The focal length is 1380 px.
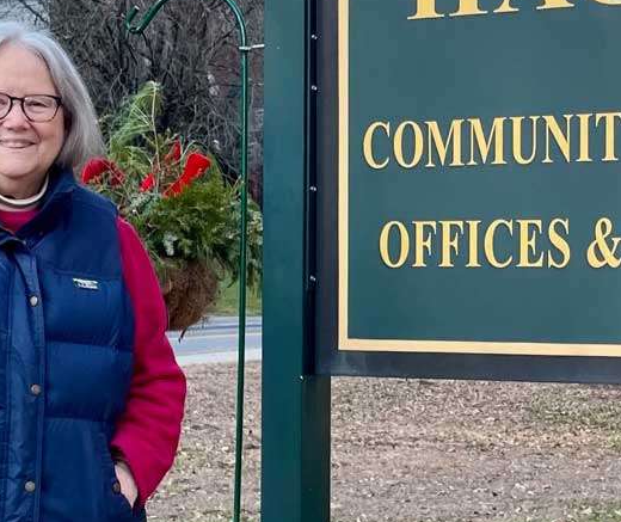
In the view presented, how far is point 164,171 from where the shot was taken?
4.99m

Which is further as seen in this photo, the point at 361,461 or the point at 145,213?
the point at 361,461

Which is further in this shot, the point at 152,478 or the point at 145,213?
the point at 145,213

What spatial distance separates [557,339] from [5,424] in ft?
3.31

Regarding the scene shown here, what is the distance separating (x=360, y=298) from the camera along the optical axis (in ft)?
8.81

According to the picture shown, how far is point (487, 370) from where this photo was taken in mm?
2584

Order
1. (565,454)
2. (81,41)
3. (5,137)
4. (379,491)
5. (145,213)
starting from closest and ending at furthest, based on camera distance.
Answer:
(5,137) < (145,213) < (379,491) < (565,454) < (81,41)

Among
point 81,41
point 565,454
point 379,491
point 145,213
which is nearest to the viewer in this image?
point 145,213

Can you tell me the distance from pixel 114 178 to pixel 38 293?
105 inches

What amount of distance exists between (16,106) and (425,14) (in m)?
0.82

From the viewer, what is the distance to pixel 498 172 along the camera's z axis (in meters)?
2.62

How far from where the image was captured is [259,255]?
5281 millimetres

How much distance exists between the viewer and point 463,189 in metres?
2.64

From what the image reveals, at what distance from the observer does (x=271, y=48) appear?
109 inches

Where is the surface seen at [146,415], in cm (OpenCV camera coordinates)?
(-30, 28, 249)

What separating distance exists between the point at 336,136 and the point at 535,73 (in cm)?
41

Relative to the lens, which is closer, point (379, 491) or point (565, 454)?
point (379, 491)

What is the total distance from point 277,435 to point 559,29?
0.97 m

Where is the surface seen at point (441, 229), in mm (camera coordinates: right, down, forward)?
(251, -60, 2648)

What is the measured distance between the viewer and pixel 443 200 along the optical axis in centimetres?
265

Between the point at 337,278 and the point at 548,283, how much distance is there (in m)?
0.41

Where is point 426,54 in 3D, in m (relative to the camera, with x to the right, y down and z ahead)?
(0.23, -0.40, 2.67)

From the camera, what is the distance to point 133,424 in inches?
97.3
